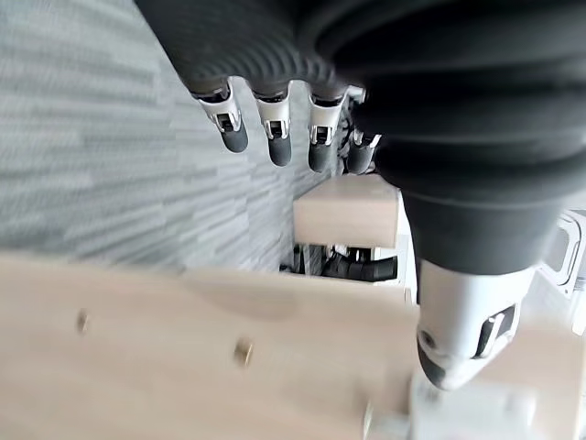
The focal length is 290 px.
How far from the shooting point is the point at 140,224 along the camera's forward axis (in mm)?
870

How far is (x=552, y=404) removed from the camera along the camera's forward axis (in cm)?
9.9

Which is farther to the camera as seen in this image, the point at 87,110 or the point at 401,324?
the point at 87,110

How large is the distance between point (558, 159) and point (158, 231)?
1021 millimetres

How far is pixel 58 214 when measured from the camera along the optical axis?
66.2 centimetres

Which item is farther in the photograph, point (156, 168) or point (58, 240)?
point (156, 168)

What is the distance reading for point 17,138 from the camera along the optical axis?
1.927 ft

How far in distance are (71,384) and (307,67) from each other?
0.646ft

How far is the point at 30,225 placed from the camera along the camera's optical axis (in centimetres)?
61.2

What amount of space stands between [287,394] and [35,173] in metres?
0.780

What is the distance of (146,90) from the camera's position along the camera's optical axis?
88.0cm

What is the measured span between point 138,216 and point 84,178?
178 mm

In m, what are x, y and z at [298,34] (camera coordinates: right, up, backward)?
(0.000, 0.042, -0.060)

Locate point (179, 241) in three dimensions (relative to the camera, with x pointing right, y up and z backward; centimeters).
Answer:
(-42.9, -2.1, -101.8)

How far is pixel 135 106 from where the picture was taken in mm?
846

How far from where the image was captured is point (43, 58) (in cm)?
62.3

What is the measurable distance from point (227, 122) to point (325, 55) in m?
0.112

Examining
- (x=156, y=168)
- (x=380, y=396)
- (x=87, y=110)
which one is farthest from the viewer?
(x=156, y=168)

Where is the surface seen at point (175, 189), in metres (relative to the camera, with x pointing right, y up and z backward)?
(-0.434, 0.162, -0.999)

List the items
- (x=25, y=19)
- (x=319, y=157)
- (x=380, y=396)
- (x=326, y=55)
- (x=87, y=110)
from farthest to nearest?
(x=87, y=110)
(x=25, y=19)
(x=319, y=157)
(x=380, y=396)
(x=326, y=55)

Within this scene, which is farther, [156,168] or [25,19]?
[156,168]

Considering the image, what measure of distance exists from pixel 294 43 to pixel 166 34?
35mm

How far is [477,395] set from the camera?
0.331 ft
